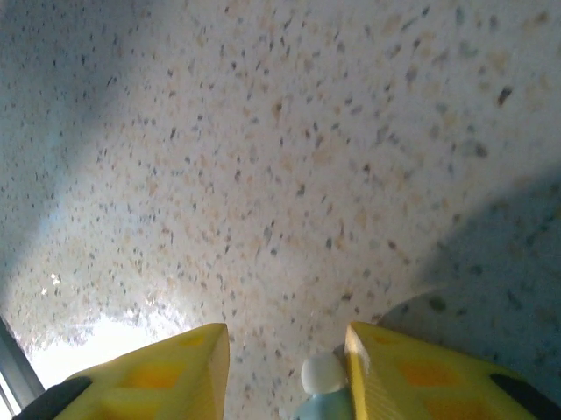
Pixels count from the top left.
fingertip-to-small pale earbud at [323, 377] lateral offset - 1 centimeter right
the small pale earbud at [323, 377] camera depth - 9 centimeters
